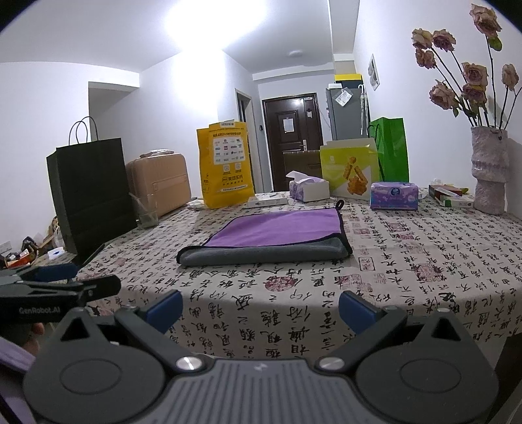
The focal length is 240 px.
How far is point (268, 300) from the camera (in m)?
0.287
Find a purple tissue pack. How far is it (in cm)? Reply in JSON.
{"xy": [401, 196], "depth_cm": 54.9}
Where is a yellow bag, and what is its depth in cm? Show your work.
Pixel: (227, 184)
Edge pixels: (199, 167), (249, 161)
Span in the image = √((249 − 199)² + (167 − 161)²) = 50 px
True span ≈ 18.9 cm
Distance = focal length × true span / span in the image = 240 × 18.9 / 50 = 90.7 cm
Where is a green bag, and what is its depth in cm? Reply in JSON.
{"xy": [388, 133], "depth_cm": 65.5}
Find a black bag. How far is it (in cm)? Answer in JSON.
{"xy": [87, 175], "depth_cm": 57.2}
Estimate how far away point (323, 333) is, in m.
0.265
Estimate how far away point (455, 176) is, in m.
0.810
